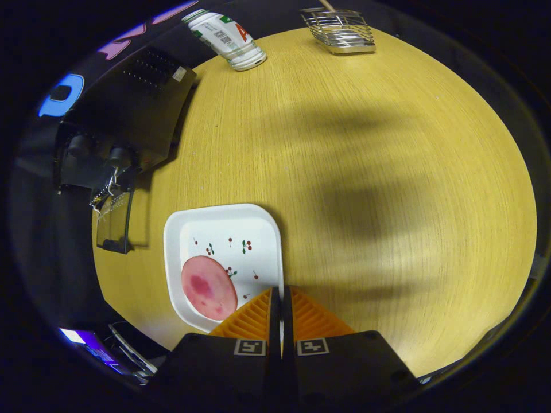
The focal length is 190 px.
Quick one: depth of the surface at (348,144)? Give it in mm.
143
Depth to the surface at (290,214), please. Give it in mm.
155
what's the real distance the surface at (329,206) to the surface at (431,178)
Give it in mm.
92
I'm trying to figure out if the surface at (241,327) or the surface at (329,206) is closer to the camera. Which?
surface at (241,327)
